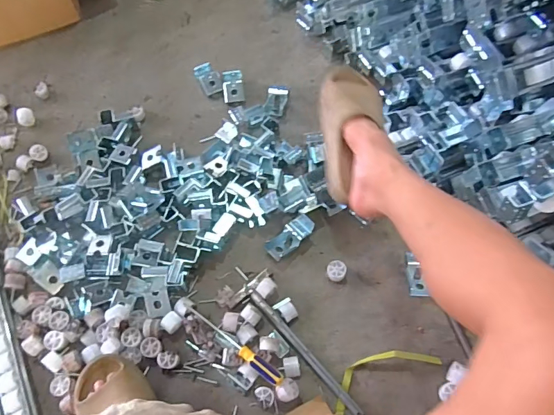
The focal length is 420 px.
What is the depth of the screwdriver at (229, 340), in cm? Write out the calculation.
Edges: (182, 300), (282, 381)
Real size across the view ≈ 22.7 cm
Apparent size = √((282 − 182)² + (381 − 300)²) = 129 px
Distance from the camera = focal length × real size / apparent size = 420 × 22.7 / 129 = 73.9 cm
